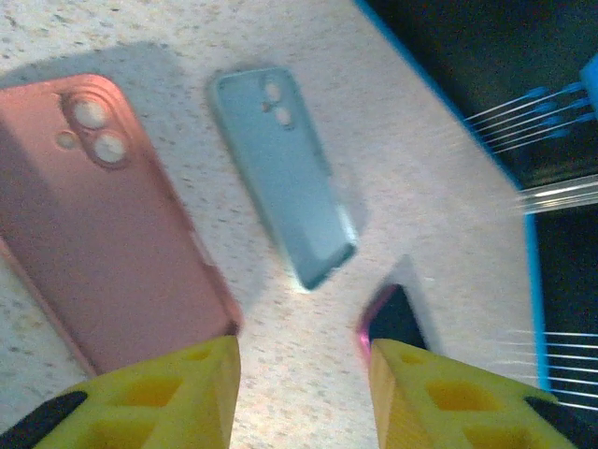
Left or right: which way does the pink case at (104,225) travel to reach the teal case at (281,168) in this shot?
right

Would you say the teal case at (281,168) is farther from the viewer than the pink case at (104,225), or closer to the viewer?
farther

